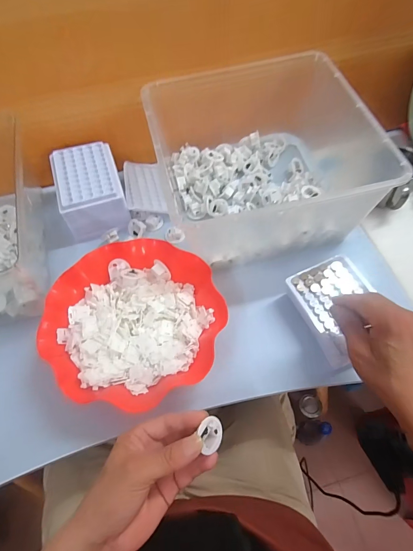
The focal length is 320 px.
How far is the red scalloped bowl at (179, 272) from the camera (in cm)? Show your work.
Edges: (39, 323), (227, 323)
Physical size ≈ 25.1 cm
Apparent size = 227 − 39 = 188 px
Distance from the camera = focal length × physical size ÷ apparent size = 320 × 25.1 ÷ 188 = 42.7 cm
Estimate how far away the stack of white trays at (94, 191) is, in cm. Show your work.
Edges: (75, 146), (100, 237)
Physical size ≈ 15.8 cm
Apparent size = √((100 − 75)² + (237 − 146)²) = 94 px
Distance from the camera = focal length × physical size ÷ apparent size = 320 × 15.8 ÷ 94 = 53.8 cm
